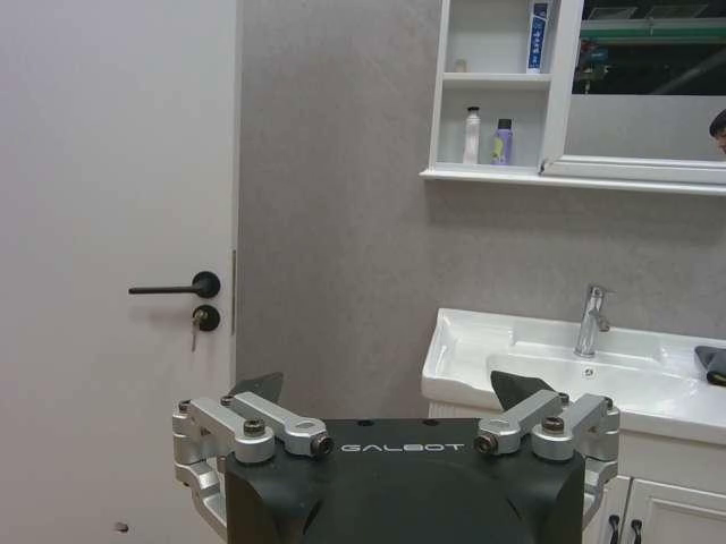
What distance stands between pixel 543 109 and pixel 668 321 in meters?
0.143

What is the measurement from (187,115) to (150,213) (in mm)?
54

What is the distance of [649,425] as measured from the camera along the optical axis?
20.5 cm

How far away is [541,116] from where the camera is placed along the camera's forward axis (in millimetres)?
251

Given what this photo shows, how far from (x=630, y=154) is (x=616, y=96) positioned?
1.30 inches

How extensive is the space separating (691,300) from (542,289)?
82 mm

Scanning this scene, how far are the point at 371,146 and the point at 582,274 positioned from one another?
148 millimetres

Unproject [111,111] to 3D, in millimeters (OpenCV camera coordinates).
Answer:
(-120, -79, 208)

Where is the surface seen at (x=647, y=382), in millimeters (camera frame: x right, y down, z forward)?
(154, 57, 241)

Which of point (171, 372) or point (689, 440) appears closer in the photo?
point (689, 440)

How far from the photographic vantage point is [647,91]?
24.3 cm

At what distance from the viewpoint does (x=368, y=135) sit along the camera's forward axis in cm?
27.2

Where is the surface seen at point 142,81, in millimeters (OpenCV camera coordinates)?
(-107, -95, 210)

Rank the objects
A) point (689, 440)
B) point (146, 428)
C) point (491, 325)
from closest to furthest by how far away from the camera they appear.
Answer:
point (689, 440)
point (146, 428)
point (491, 325)

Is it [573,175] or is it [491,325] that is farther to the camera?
[491,325]

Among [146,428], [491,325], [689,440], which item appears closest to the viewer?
[689,440]

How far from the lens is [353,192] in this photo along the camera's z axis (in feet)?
0.914

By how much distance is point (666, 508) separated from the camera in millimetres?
212

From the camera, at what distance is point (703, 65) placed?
235 mm

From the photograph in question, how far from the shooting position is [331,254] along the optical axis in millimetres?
288

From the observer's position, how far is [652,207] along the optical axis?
248 millimetres

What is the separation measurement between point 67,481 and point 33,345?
75mm

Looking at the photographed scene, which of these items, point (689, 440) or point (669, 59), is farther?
point (669, 59)
